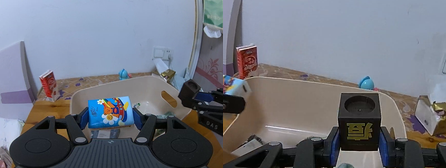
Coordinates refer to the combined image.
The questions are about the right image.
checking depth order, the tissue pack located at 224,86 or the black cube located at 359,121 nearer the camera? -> I'd say the black cube.
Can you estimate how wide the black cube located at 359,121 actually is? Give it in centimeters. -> I'd say 2.9cm.
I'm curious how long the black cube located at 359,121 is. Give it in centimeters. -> around 4.3cm
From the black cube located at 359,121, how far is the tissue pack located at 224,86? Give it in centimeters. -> Roughly 16.5cm.
